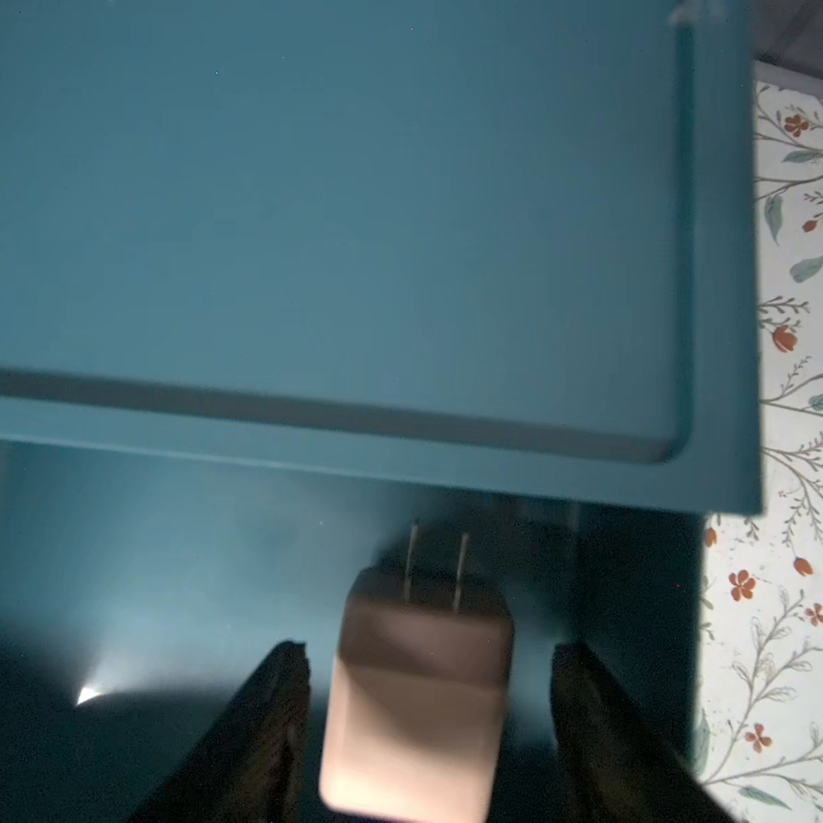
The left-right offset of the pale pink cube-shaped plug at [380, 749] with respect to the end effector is 1.5 centimetres left.
